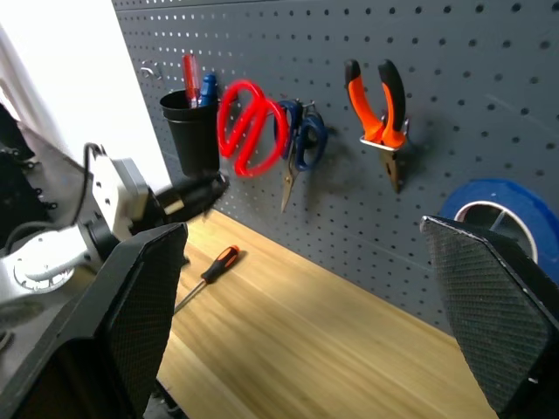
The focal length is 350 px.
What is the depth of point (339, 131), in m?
0.41
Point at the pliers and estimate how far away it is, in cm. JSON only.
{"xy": [383, 133], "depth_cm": 32.0}
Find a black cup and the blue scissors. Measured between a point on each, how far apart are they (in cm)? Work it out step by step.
Black cup: pixel (193, 126), depth ≈ 47.7 cm
Blue scissors: pixel (307, 133), depth ≈ 41.8 cm
Difference in the image plane ≈ 15.4 cm
Depth difference = 47.7 - 41.8 = 5.9 cm
Straight-line distance = √(difference in the image plane² + depth difference²) = √(15.4² + 5.9²) = 16.5 cm
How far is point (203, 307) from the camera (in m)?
0.54
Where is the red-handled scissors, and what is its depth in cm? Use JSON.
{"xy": [260, 100], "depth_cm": 40.2}
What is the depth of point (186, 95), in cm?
50.2
